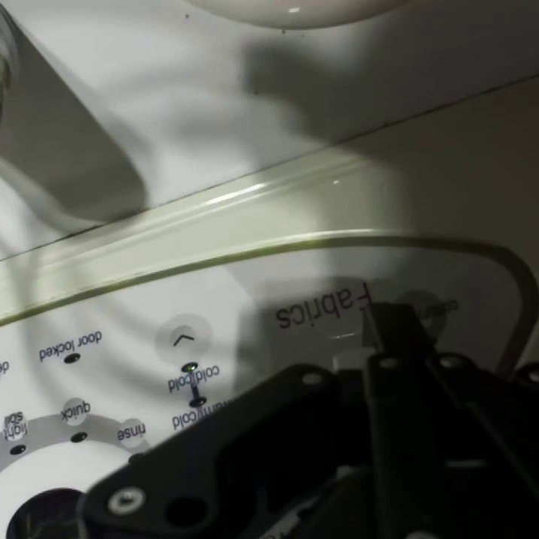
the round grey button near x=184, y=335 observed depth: 19 centimeters
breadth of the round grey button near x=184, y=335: 2 centimeters
